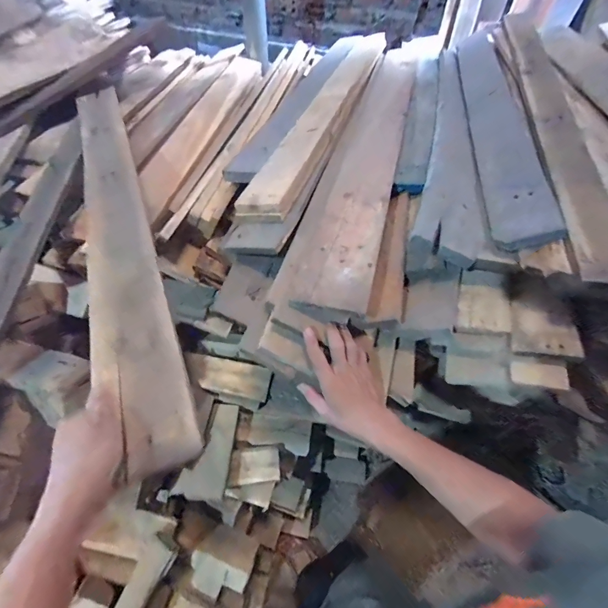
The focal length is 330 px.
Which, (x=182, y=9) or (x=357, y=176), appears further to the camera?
(x=182, y=9)

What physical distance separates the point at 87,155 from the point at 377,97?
82.3cm

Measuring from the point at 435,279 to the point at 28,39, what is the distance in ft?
4.76

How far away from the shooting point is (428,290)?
23.18 inches

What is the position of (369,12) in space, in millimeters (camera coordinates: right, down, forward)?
(311, -1381, 1578)

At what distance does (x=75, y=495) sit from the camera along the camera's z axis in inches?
11.40

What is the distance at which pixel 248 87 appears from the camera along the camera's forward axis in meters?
1.29

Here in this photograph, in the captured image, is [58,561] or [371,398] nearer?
[58,561]

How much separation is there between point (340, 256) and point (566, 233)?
1.133ft

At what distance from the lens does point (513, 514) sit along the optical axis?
0.39 metres

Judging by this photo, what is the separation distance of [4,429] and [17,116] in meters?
0.82

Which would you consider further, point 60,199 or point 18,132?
point 18,132

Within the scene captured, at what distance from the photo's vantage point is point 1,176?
0.82 m

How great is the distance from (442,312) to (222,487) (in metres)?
0.66

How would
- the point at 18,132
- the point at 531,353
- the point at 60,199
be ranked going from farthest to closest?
the point at 18,132, the point at 60,199, the point at 531,353

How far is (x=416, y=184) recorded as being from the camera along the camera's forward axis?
710 mm

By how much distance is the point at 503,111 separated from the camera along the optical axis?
2.588 ft

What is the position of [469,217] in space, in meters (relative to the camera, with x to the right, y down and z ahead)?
(0.297, -0.155, 0.598)

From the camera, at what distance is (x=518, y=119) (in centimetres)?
74.0

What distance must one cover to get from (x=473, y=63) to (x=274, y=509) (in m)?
1.56

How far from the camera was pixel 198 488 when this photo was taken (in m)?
0.81

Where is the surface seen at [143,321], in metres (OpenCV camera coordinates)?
(-0.220, 0.024, 0.455)

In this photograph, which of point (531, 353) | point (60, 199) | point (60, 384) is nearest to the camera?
point (531, 353)
